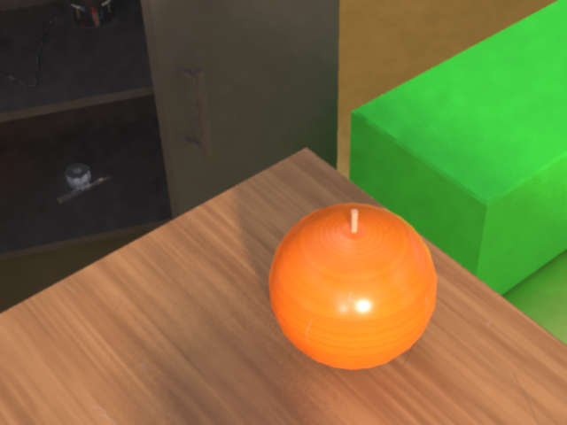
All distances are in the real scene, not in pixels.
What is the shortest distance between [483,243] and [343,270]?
0.95 m

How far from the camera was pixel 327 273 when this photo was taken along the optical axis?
36.9 centimetres

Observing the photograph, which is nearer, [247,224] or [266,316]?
[266,316]

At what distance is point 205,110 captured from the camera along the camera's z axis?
3.630 feet

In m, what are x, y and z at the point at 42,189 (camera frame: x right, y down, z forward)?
(-0.397, -0.039, 1.601)

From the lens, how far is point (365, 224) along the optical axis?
1.249 ft

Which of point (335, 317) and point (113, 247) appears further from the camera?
point (113, 247)

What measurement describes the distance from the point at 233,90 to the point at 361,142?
270mm

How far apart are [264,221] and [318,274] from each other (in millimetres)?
108

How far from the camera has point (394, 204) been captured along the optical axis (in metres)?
1.41

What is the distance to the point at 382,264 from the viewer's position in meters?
0.37

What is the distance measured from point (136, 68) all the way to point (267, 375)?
3.430 ft

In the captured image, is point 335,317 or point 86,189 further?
point 86,189

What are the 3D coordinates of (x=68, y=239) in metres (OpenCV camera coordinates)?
(-0.335, 0.042, 1.514)

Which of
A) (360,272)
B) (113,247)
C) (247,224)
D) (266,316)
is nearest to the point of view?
(360,272)

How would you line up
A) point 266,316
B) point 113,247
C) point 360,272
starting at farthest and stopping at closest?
point 113,247 > point 266,316 > point 360,272

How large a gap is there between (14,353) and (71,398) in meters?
0.04

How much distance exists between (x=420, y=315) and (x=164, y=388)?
111 mm

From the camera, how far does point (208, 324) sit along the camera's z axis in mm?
428

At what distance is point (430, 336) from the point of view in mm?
420

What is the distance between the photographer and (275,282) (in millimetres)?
386

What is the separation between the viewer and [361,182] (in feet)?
4.78

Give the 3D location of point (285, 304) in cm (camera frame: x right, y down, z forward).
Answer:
(0.1, 3.6, 38.1)
